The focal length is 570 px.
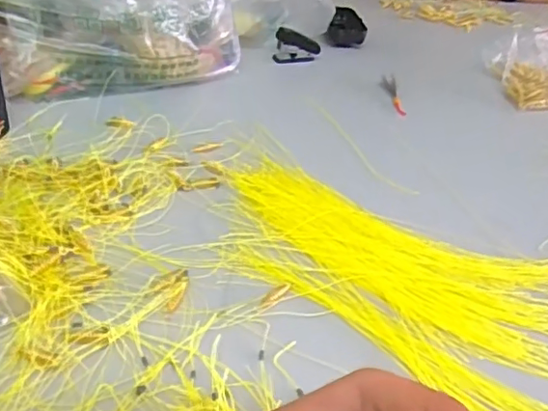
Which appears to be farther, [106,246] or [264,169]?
[264,169]

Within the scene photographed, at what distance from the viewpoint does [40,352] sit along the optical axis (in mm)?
291

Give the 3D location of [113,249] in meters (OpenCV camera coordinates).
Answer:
(-0.102, 0.028, 0.366)

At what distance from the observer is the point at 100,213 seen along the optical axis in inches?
15.49

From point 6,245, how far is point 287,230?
0.176 meters

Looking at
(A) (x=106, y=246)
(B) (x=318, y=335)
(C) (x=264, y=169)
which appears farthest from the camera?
(C) (x=264, y=169)

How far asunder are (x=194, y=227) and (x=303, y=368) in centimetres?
13.5

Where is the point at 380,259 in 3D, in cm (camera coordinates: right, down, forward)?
(7.1, 3.6, 37.4)

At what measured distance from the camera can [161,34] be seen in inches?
21.09

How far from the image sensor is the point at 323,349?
312 millimetres

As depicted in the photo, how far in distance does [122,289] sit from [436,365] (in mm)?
184

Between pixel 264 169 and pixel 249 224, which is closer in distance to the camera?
pixel 249 224

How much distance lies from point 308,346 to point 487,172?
26.9cm

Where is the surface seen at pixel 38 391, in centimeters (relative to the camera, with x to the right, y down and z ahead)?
(-11.3, 8.9, 27.7)

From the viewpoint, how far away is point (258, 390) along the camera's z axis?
286 millimetres

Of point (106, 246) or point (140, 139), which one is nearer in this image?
point (106, 246)

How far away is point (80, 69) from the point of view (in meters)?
0.538

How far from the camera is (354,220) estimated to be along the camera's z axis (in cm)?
40.7

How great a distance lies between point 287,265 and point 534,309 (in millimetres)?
156

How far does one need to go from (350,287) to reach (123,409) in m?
0.148

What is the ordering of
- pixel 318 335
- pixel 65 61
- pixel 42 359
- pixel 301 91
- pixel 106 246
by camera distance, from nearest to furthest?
pixel 42 359 < pixel 318 335 < pixel 106 246 < pixel 65 61 < pixel 301 91

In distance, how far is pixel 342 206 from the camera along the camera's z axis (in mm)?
420

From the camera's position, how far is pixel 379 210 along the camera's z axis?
43.0 centimetres
